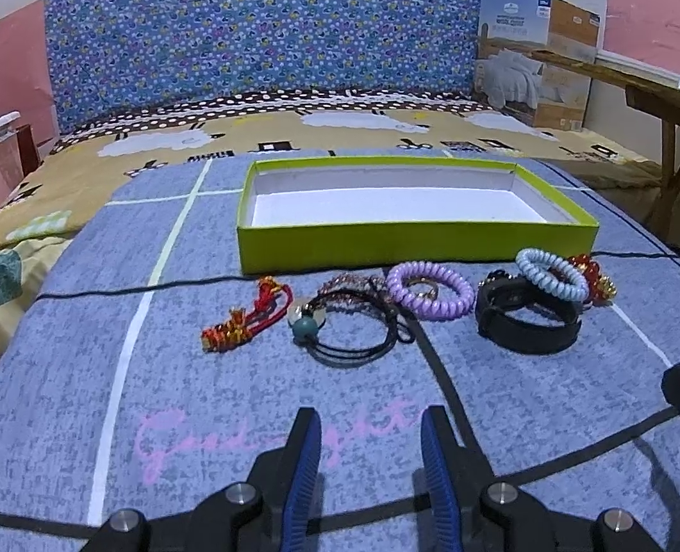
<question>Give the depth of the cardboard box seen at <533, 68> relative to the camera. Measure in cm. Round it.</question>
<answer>~113 centimeters</answer>
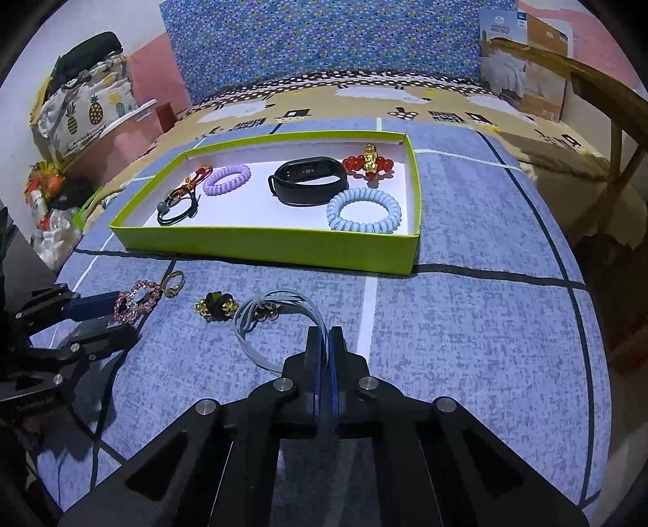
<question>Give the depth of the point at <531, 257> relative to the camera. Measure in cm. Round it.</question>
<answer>~14 centimeters</answer>
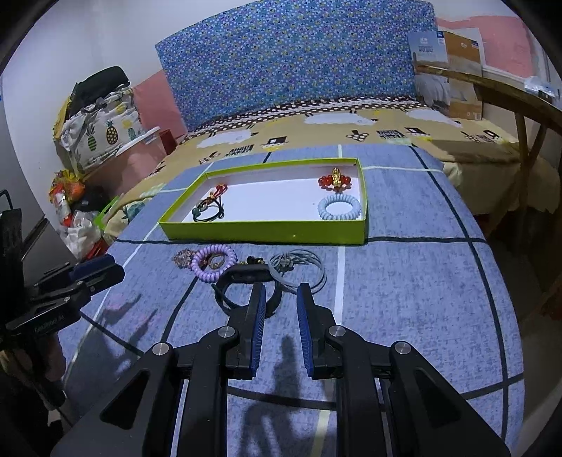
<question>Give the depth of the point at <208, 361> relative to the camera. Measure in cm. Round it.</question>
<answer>~6 centimeters</answer>
